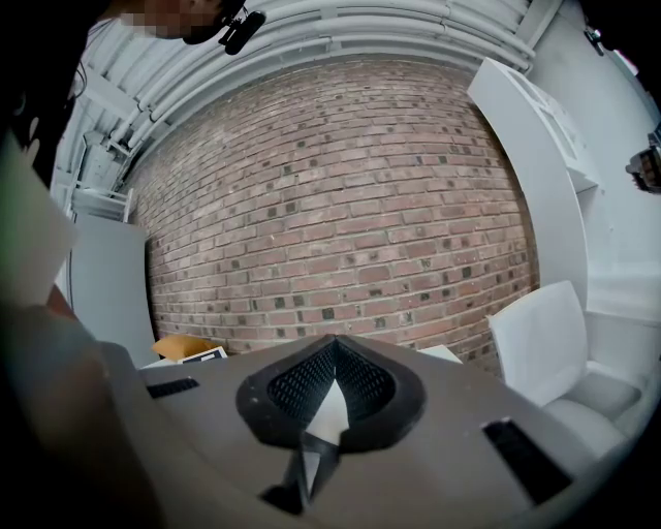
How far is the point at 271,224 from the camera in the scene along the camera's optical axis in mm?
582

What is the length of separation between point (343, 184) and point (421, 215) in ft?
1.03

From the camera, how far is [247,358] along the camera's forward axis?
70 mm

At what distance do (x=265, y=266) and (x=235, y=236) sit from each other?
0.20m

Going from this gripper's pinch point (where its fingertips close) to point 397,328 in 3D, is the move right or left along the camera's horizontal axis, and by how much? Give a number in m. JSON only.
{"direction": "right", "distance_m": 0.232}

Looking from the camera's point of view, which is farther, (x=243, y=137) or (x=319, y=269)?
(x=243, y=137)

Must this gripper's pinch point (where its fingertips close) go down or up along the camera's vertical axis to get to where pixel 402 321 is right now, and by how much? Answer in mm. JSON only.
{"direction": "down", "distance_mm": 162}

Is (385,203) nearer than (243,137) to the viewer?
Yes

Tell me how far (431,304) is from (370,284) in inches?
9.31

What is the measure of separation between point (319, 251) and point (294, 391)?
499mm

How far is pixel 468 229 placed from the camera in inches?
19.25

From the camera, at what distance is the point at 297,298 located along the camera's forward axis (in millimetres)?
556

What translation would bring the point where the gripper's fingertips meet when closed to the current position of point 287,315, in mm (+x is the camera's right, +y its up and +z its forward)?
(-166, -153, 452)

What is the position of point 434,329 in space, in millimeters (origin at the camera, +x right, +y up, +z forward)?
(369, -250, 490)

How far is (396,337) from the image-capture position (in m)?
0.51

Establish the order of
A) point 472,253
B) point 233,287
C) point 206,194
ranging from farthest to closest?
point 206,194 → point 233,287 → point 472,253

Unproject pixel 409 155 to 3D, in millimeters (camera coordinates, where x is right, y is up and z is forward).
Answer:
(308, 429, 528)

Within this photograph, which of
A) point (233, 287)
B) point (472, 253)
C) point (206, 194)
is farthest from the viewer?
point (206, 194)

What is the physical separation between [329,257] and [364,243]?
129 millimetres

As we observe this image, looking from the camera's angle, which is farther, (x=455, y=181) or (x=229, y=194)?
(x=229, y=194)

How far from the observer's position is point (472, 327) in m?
0.47

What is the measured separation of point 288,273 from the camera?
56.4 centimetres

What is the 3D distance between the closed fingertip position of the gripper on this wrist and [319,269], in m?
0.45

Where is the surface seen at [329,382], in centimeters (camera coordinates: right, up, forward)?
(-0.3, -8.6, 9.4)

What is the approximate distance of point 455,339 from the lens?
1.559 feet

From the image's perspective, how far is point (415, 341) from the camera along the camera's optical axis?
19.53 inches

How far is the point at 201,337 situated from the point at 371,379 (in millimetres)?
943
